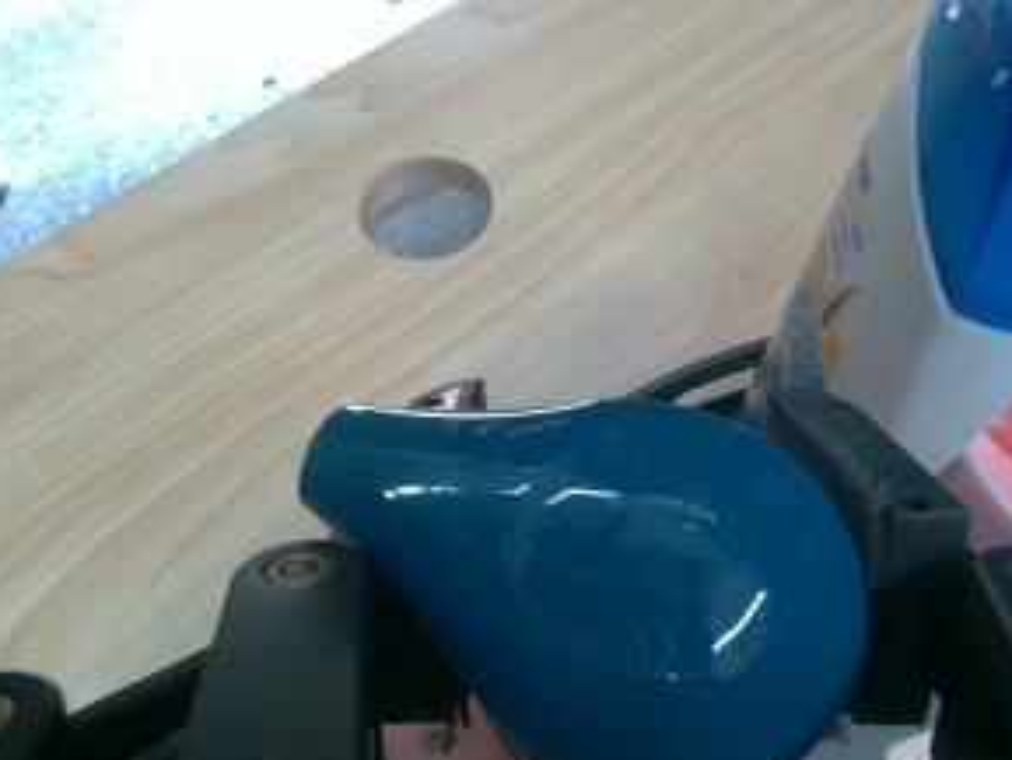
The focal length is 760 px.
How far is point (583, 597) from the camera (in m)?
0.072
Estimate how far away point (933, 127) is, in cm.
10.2
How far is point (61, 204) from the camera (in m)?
1.081
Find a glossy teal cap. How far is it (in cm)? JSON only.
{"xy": [611, 551], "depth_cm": 7.2}
